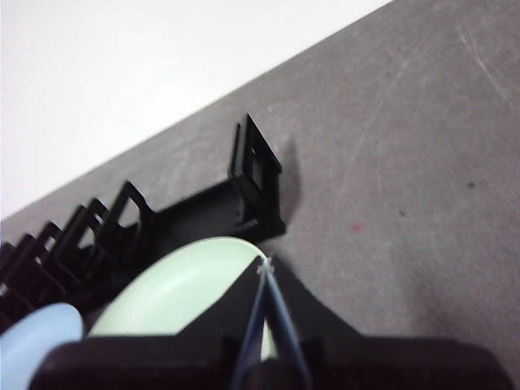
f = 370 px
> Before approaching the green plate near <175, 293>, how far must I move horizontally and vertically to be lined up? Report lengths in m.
left by 0.083m, then down by 0.134m
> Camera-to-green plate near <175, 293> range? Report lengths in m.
about 0.335m
